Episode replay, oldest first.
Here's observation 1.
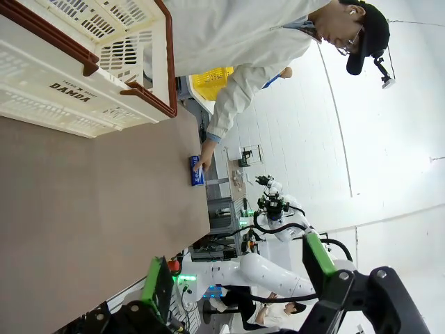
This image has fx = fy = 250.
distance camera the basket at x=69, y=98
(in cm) Roughly 29.0 cm
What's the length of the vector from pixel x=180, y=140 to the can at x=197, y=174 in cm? Roughly 17.3 cm
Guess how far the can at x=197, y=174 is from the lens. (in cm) Roughly 108.5 cm
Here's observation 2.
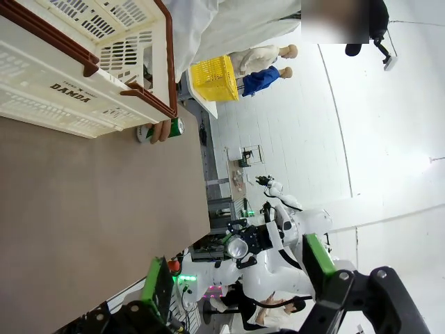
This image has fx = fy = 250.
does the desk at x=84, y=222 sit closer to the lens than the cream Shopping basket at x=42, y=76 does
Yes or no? No
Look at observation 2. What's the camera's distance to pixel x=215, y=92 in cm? Roughly 154.1 cm
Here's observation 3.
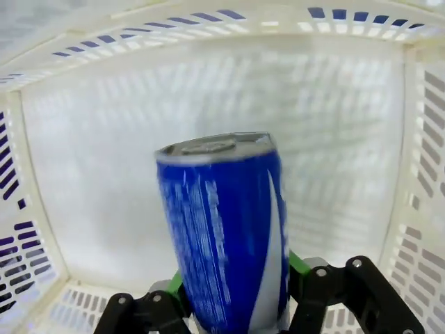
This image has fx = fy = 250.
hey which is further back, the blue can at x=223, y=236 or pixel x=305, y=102 Pixel x=305, y=102
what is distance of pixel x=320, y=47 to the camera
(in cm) Roughly 14.5 cm
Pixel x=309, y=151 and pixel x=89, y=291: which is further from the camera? Pixel x=89, y=291
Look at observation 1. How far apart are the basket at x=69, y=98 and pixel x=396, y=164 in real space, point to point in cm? Roughly 507.0 cm
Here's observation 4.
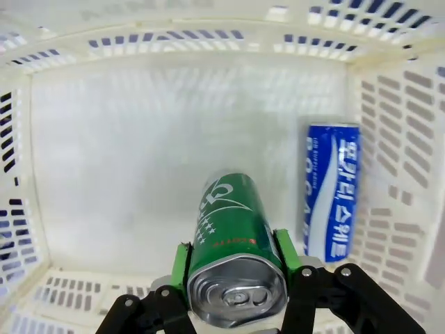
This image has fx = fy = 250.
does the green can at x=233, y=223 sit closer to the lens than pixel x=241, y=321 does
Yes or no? No
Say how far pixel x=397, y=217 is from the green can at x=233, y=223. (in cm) Roughly 14.0 cm
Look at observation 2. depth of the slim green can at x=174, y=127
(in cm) Roughly 67.2 cm
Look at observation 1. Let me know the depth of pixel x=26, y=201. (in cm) Roughly 30.2 cm
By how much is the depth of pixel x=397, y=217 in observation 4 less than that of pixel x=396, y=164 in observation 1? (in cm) 384.2 cm
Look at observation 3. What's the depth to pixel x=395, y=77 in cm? Roughly 14.3 cm
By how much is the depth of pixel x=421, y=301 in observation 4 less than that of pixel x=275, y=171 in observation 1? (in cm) 457.2 cm
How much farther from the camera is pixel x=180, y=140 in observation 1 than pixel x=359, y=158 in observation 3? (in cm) 82.1 cm
